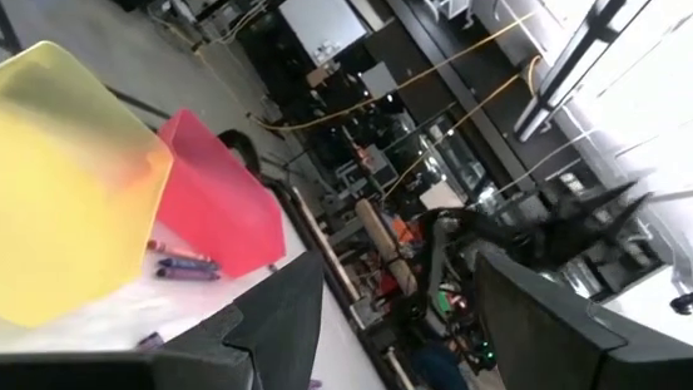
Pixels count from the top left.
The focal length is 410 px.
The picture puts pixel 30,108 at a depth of 33.8 cm.
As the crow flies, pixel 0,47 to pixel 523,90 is 401.7 cm.
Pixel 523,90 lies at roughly 407.1 cm from the camera.
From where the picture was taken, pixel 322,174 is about 420.8 cm away.
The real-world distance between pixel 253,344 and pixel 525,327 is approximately 5.1 cm.
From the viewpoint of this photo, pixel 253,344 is 6.1 cm away.
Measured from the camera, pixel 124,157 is 38.4 cm away.
